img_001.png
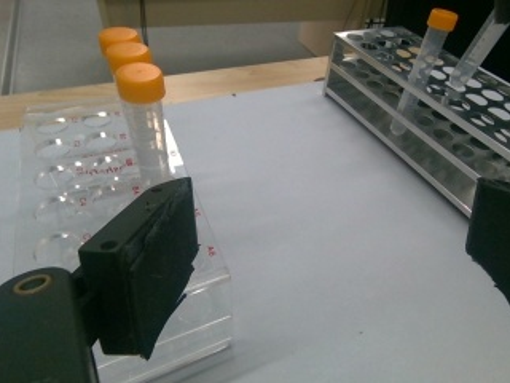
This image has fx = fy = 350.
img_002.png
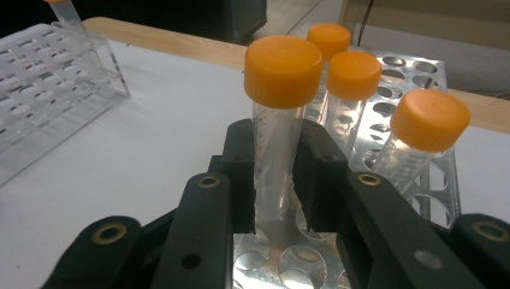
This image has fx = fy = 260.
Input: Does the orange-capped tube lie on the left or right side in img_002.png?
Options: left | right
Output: right
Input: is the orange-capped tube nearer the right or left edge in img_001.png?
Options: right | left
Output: left
